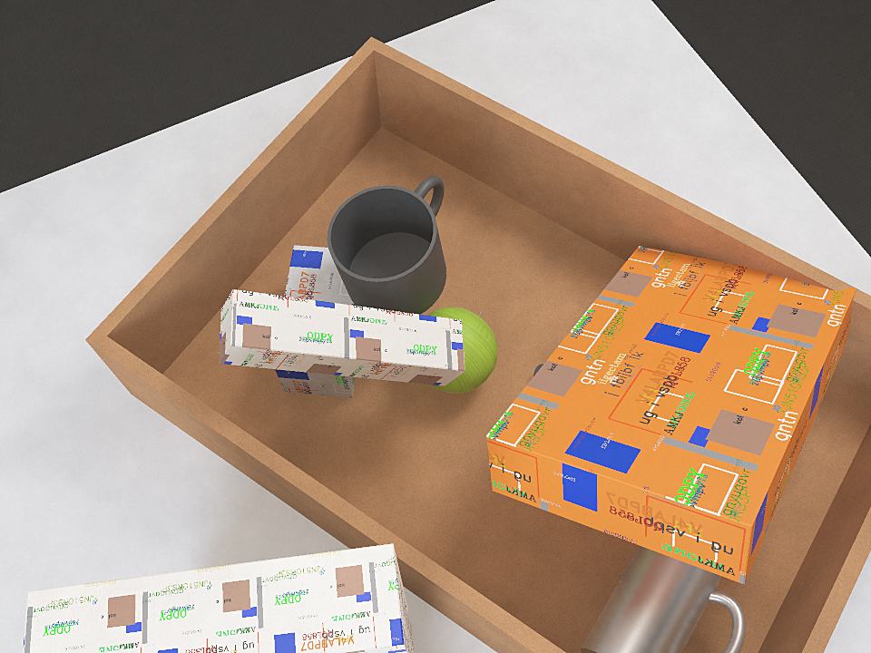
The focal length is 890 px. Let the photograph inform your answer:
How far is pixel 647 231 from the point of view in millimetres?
837

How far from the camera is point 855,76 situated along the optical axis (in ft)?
6.655

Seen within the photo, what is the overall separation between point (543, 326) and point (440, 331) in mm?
170

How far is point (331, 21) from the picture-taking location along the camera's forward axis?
6.942ft

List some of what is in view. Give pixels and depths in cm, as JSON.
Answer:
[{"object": "box", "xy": [339, 339], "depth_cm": 68.4}]

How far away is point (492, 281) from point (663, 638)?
372 millimetres

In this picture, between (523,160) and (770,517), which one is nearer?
(770,517)

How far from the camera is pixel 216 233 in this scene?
796mm

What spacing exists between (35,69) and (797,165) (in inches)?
68.15

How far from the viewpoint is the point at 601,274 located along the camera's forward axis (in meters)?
0.889

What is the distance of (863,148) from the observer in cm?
193.9

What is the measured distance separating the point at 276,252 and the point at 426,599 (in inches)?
14.90

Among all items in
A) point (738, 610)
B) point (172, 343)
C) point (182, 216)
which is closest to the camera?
point (738, 610)

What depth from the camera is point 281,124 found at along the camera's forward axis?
980 millimetres

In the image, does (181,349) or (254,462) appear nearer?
(254,462)

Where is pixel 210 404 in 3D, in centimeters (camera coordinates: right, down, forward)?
(-21.1, 7.3, 83.1)

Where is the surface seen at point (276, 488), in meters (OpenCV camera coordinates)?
(-0.135, 0.137, 0.750)

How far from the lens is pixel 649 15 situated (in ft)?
3.436
